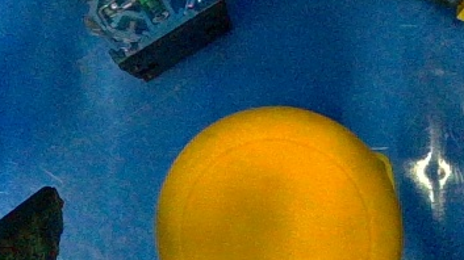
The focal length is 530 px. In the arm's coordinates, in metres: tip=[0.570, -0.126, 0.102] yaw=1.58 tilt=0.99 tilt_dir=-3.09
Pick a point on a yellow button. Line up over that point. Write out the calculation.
Yellow button: at (278, 248)
Going straight down, the gripper lands at: (270, 199)
Error right in the picture ≈ 0.000 m
Error up in the picture ≈ -0.012 m
Picture right, in the arm's axes = (cos(yaw), sin(yaw)) = (cos(1.58), sin(1.58)) = (-0.009, 1.000)
Picture up, in the arm's axes = (-sin(yaw), cos(yaw)) = (-1.000, -0.009)
Move = error right × picture right + error up × picture up = 0.000 × (-0.009, 1.000) + (-0.012) × (-1.000, -0.009) = (0.012, 0.000) m
New position = tip + move = (0.570, -0.126) + (0.012, 0.000) = (0.582, -0.126) m
Distance to move = √(0.012² + 0.000²) = 0.012 m
Lined up before moving (within 0.02 m)? 0.012 < 0.02, so yes
